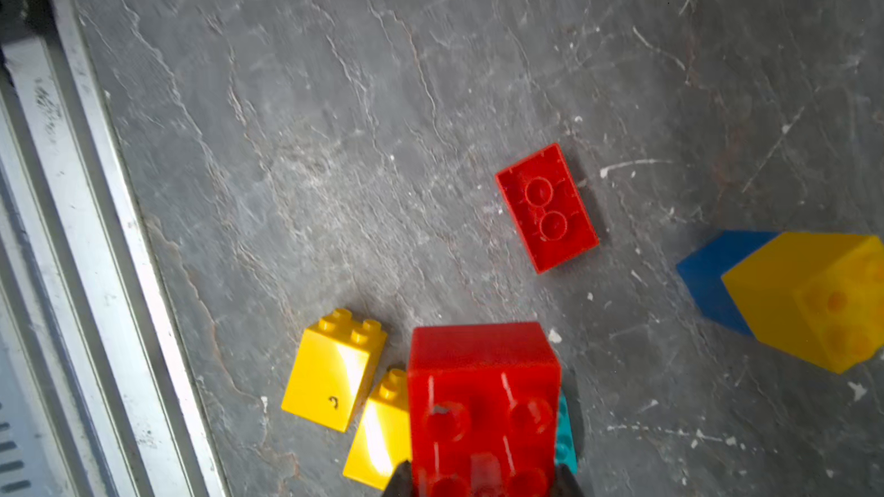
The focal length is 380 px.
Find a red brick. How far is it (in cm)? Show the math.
Location: (483, 383)
Edges: (411, 462), (554, 462)
Size in the image = 554 - 411 = 143 px
Real size ≈ 3.0 cm
Depth = focal length * real size / size in the image = 380 * 3.0 / 143 = 8.0 cm
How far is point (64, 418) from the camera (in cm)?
20.8
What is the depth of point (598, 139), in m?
0.19
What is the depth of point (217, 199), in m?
0.20
